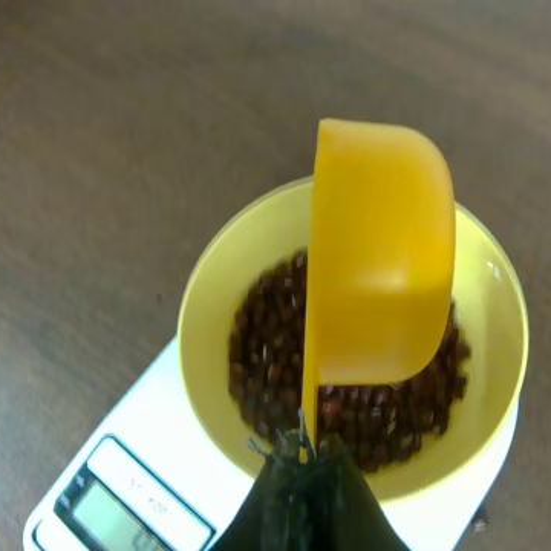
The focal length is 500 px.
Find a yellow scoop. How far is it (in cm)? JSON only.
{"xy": [380, 250], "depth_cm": 10.8}
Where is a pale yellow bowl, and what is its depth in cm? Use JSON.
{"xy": [265, 231], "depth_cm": 20.1}
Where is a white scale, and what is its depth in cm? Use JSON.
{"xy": [149, 490], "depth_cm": 21.5}
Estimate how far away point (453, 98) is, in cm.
31.5
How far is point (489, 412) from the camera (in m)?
0.163
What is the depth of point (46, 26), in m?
0.379
